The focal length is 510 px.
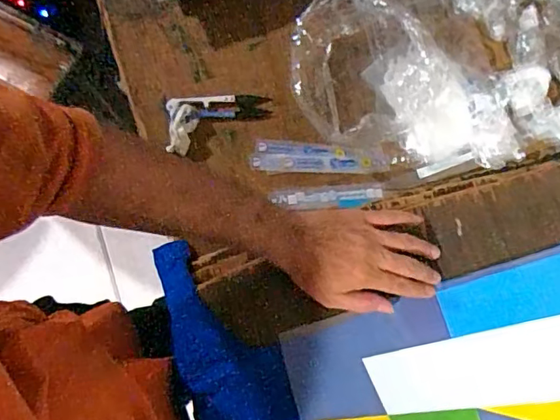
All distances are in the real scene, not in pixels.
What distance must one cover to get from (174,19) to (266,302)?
35.2 cm

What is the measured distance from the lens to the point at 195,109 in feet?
1.97

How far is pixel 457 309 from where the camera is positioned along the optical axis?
21.53 inches

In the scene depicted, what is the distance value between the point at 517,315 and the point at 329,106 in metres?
0.31

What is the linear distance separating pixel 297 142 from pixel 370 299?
205 millimetres

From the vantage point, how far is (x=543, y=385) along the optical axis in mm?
535

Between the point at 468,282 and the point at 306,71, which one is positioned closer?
the point at 468,282

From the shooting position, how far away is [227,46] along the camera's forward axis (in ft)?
2.01

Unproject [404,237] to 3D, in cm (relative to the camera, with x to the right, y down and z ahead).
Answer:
(12.9, 2.9, 53.2)

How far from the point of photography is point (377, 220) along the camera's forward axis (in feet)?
1.75

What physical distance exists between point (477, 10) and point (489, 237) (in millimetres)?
266

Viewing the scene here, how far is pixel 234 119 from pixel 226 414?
32.8 centimetres

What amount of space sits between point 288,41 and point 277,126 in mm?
102

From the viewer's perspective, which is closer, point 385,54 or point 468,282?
point 468,282

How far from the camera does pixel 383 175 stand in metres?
0.61

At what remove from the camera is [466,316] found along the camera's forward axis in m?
0.55

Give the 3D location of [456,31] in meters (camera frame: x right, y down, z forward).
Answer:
(0.215, -0.217, 0.626)

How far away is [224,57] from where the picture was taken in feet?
2.02

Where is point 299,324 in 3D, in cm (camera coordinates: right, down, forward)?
(2.0, 12.1, 54.0)

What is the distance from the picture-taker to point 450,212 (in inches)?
22.47

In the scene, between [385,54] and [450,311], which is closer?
[450,311]
